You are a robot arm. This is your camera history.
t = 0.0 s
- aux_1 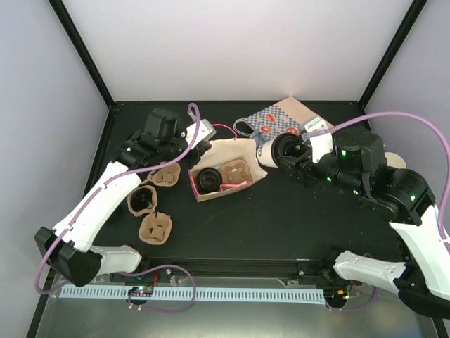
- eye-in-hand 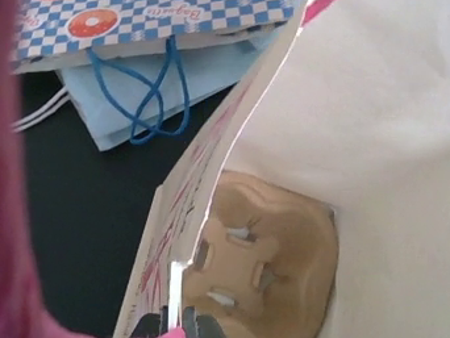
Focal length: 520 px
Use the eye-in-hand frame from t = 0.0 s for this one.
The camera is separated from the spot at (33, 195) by 423 mm.
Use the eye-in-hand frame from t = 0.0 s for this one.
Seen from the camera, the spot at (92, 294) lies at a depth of 385 mm.
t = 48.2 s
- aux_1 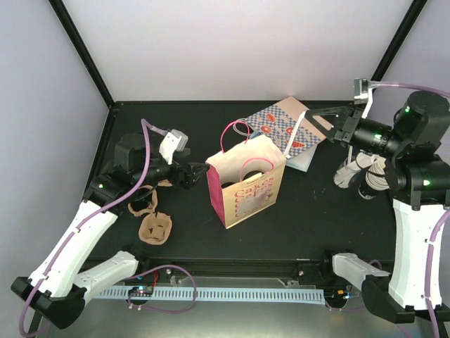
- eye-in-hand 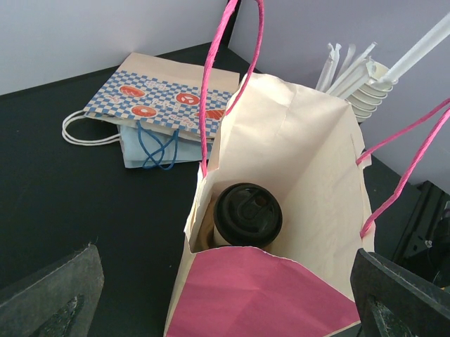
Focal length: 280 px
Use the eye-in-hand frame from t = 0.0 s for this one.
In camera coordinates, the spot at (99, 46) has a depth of 435 mm.
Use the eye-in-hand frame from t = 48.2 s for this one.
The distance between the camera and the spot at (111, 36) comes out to 619 mm.
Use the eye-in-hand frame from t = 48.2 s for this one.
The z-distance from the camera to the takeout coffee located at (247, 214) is 341 mm.
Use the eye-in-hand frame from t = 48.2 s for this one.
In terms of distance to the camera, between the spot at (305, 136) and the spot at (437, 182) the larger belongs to the spot at (437, 182).
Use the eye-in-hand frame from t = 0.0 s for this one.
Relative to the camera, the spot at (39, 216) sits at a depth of 414 mm.
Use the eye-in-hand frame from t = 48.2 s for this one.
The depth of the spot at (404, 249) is 532 mm.
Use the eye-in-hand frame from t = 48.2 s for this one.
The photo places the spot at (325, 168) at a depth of 302 mm.
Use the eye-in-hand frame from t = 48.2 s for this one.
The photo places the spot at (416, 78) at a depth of 620 mm.
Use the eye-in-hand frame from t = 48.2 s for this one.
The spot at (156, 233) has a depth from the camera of 425 mm.
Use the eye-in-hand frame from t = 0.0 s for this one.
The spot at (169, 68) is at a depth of 447 mm.
